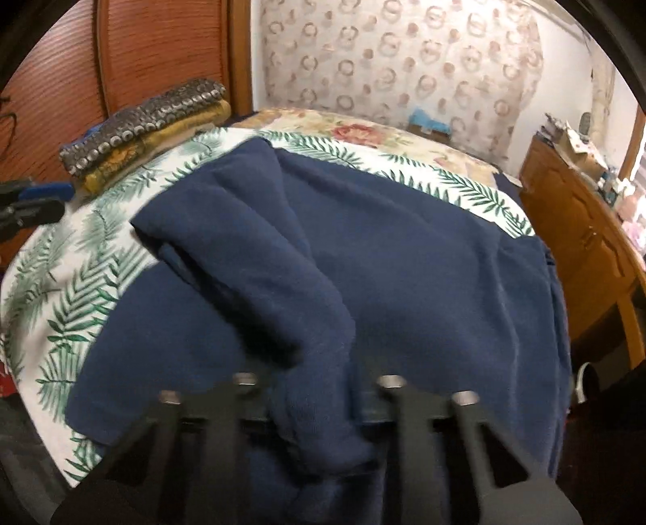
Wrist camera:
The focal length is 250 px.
1. Which of the two, the navy garment at (404, 259) or the point at (378, 85), is further from the camera?
point at (378, 85)
2. Is the camera more than 120 centimeters away from the point at (324, 64)?
Yes
3. Judging by depth only, is the point at (242, 160) nearer to the viewer than the point at (421, 134)?
Yes
4. Taking depth into account, what's the distance between the navy garment at (404, 259) and the point at (324, 64) (cm)?
213.1
5. Seen from the camera, which is farther off, the point at (505, 124) or the point at (232, 169)?
point at (505, 124)
